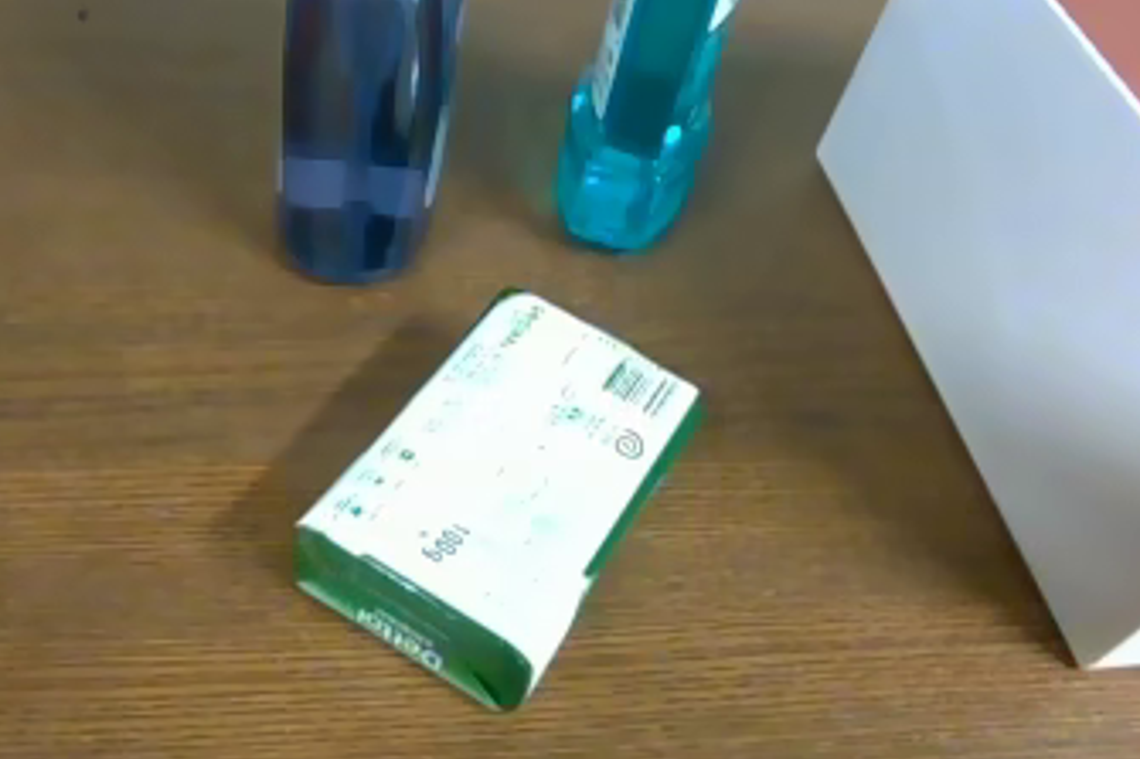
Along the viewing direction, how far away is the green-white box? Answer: 225 millimetres
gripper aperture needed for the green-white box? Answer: 54 millimetres
